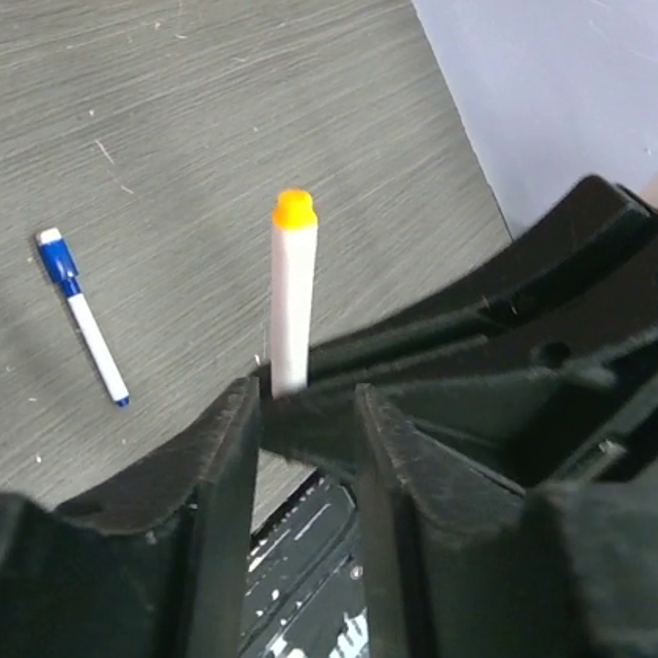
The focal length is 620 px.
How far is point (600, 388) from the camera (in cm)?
15.7
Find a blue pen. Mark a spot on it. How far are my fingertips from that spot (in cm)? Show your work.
Where the fingertips would meet: at (303, 393), depth ≈ 14.9 cm
Blue pen: at (55, 256), depth ≈ 34.8 cm
Forward = object depth − fingertip depth = 34.8 − 14.9 = 19.9 cm
Right of the fingertips ≈ -14.3 cm
Down from the fingertips ≈ -5.4 cm
Total distance = √(forward² + right² + down²) = √(19.9² + (-14.3)² + (-5.4)²) = 25.1 cm
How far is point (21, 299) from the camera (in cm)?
34.4
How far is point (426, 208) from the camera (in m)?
0.58
